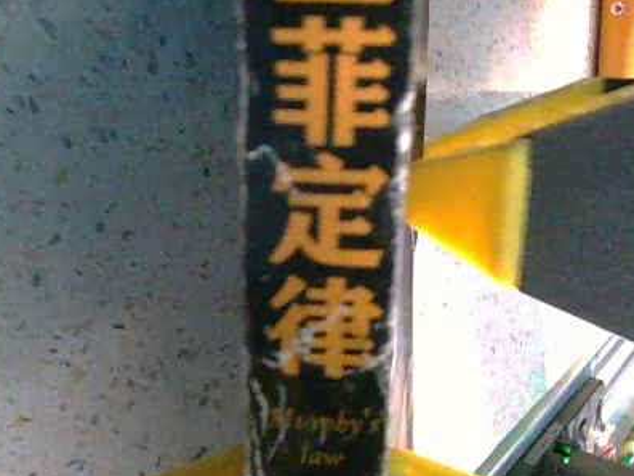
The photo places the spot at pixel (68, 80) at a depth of 118 mm.
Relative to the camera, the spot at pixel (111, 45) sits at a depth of 124 mm.
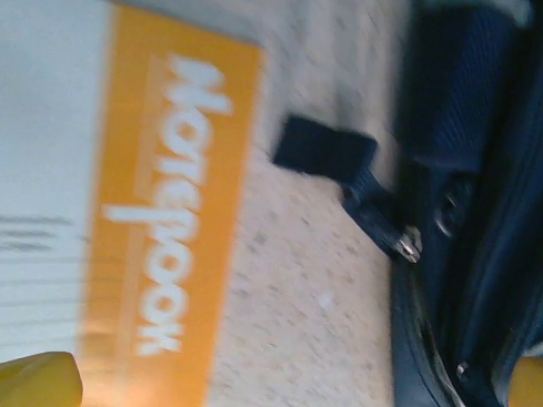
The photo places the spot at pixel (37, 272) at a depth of 155 mm.
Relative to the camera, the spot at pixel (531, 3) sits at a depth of 193 mm.
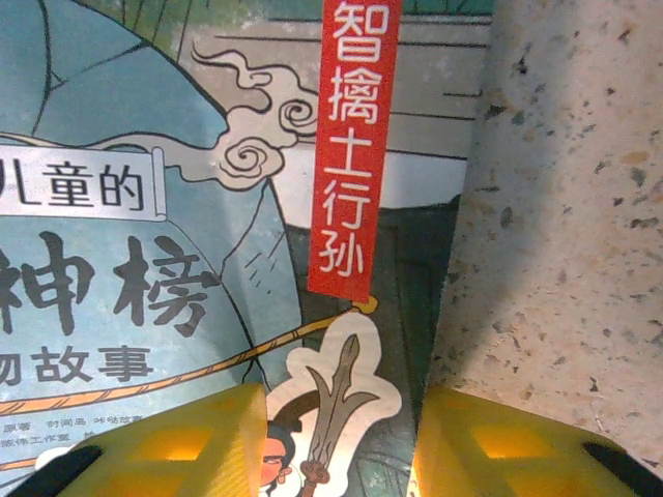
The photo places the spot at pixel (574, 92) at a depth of 65 mm.
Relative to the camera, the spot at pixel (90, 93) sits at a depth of 75 mm.
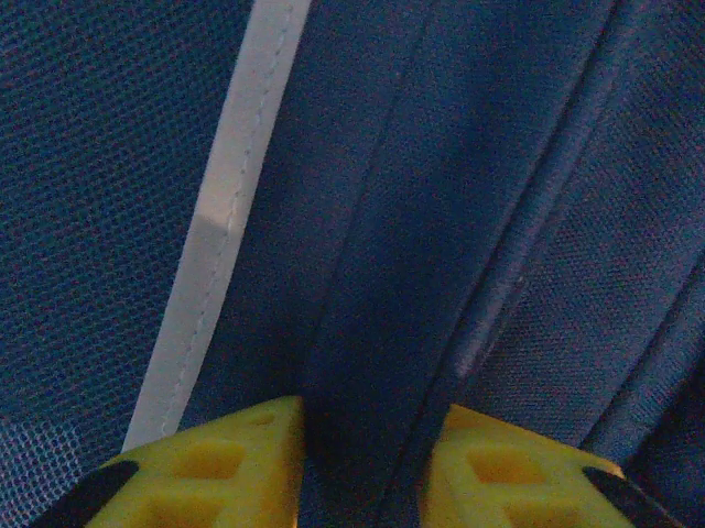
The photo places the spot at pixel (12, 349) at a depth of 89 mm.
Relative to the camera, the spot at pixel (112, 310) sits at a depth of 90 mm.
